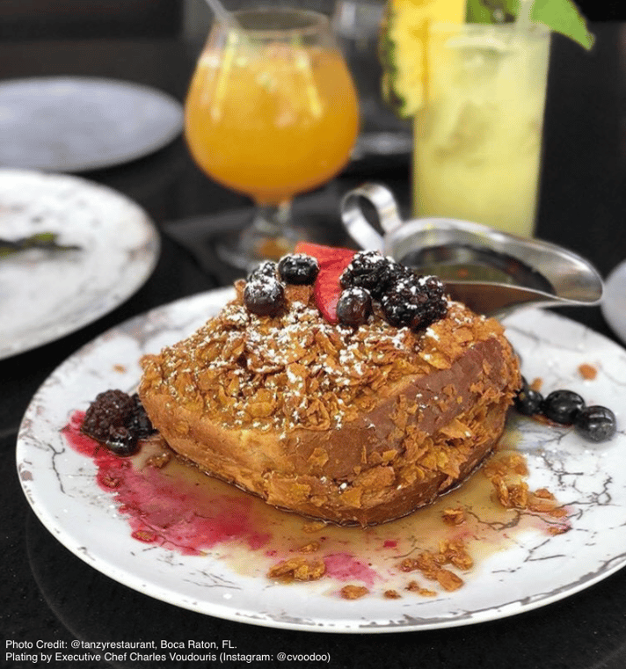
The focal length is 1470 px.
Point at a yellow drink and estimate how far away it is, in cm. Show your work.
Pixel: (483, 126)
Edges: (474, 221), (490, 25)
Size in pixels = √((490 − 474)² + (221 − 25)²) = 197 px
Physical size ≈ 10.5 cm
Depth = focal length × physical size / size in pixels = 1470 × 10.5 / 197 = 78.4 cm
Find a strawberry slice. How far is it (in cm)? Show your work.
Pixel: (327, 275)
Edges: (324, 246), (332, 323)
Size in pixels = √((332 − 324)² + (323 − 246)²) = 77 px
Physical size ≈ 3.3 cm
Depth = focal length × physical size / size in pixels = 1470 × 3.3 / 77 = 63.0 cm
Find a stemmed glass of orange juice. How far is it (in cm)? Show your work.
Pixel: (271, 118)
Edges: (255, 264), (281, 7)
Size in pixels = √((281 − 255)² + (264 − 7)²) = 258 px
Physical size ≈ 14.4 cm
Depth = focal length × physical size / size in pixels = 1470 × 14.4 / 258 = 82.0 cm
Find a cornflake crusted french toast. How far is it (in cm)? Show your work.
Pixel: (337, 387)
Edges: (139, 389), (519, 384)
Size in pixels = √((519 − 139)² + (389 − 384)²) = 380 px
Physical size ≈ 15.5 cm
Depth = focal length × physical size / size in pixels = 1470 × 15.5 / 380 = 60.0 cm
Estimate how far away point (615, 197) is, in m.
0.94
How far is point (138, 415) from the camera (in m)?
0.64
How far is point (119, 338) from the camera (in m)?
0.70
